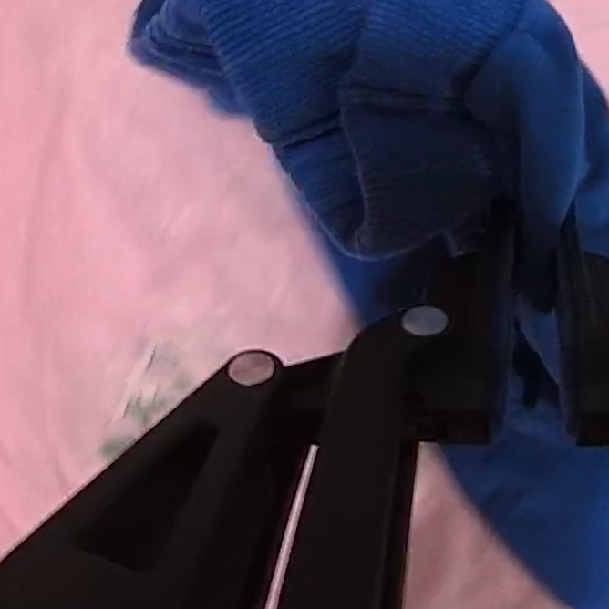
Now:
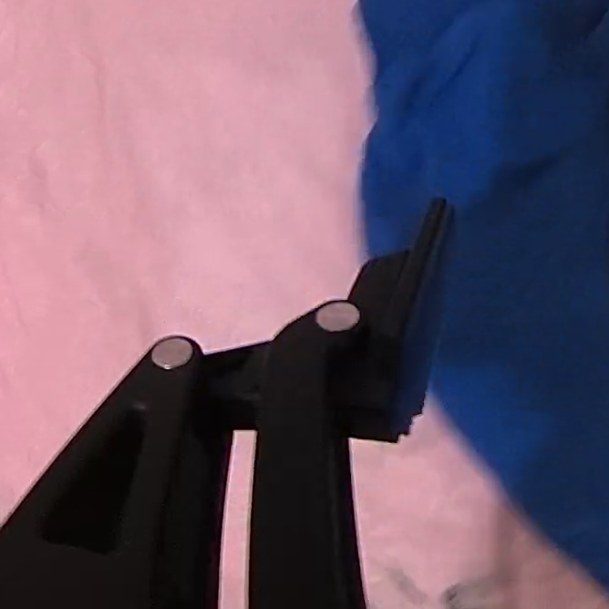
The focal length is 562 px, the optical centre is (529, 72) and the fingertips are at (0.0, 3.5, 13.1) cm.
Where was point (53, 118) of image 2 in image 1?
out of view
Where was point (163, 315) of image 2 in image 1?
[83, 88]
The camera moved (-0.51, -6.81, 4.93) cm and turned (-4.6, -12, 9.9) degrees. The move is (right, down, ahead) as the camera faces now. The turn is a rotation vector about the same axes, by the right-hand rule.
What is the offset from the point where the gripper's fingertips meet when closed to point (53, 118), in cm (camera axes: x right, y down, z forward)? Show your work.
Same point in image 1: out of view, so can't triangulate
Estimated depth ≈ 16.9 cm
Right of the camera ≈ -19.7 cm
Down from the camera ≈ 1.9 cm
Offset = (right, down, depth) − fingertips = (-19.7, 1.9, 16.9) − (0.0, 3.5, 13.1) = (-19.7, -1.6, 3.8) cm
Is that point where the fingertips would close? no
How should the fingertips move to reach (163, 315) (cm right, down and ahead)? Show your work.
Same point in image 1: (83, 88)
Lens distortion: too large to triangulate
Estimated depth ≈ 15.3 cm
Right of the camera ≈ -12.9 cm
Down from the camera ≈ 8.6 cm
Offset = (right, down, depth) − fingertips = (-12.9, 8.6, 15.3) − (0.0, 3.5, 13.1) = (-12.9, 5.1, 2.2) cm
Is that point where the fingertips would close? no
